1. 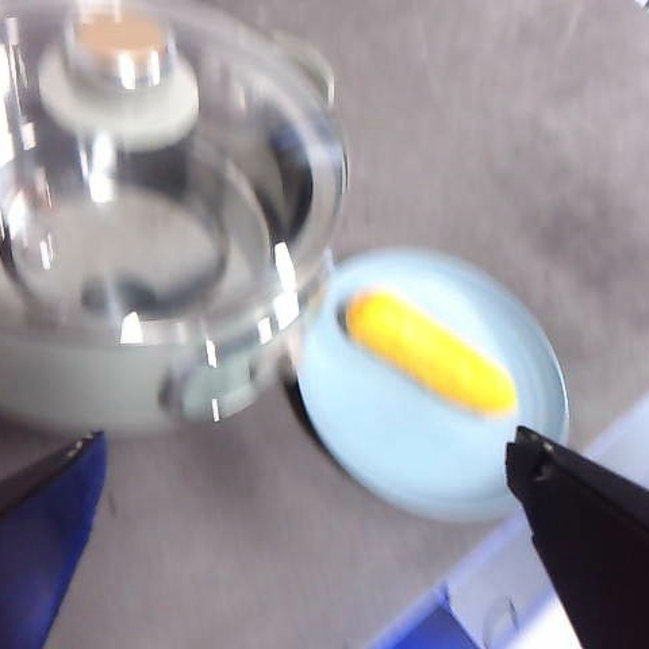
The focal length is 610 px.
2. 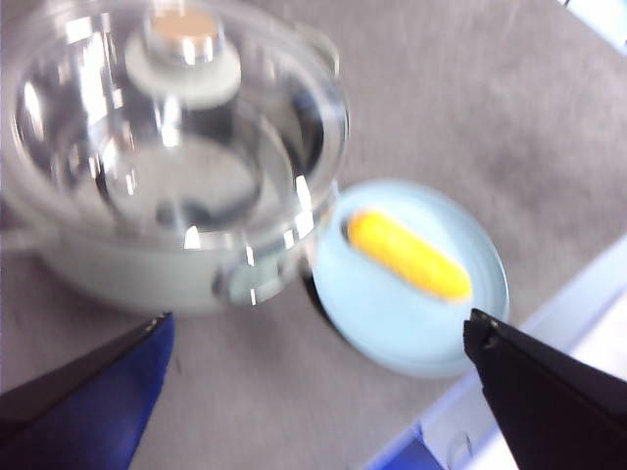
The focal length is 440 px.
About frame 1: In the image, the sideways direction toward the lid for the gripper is left.
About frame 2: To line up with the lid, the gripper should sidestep left.
